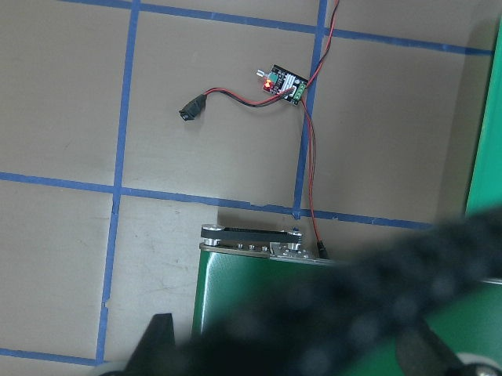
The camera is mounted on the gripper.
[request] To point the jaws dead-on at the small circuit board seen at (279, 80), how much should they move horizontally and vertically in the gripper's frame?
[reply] right: 19 millimetres, then up: 162 millimetres
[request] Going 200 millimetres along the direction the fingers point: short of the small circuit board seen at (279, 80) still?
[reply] yes
